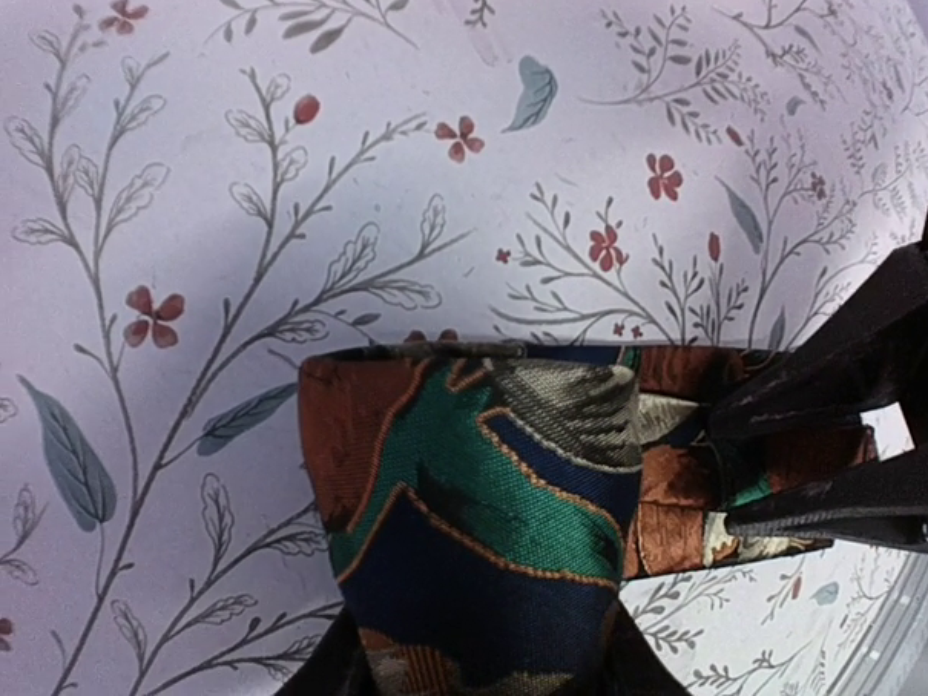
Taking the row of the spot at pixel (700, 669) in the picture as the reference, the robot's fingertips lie above it.
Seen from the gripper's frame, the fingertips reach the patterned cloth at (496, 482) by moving 1 millimeter right, 48 millimeters up and 21 millimeters back.
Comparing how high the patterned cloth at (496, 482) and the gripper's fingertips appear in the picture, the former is higher.
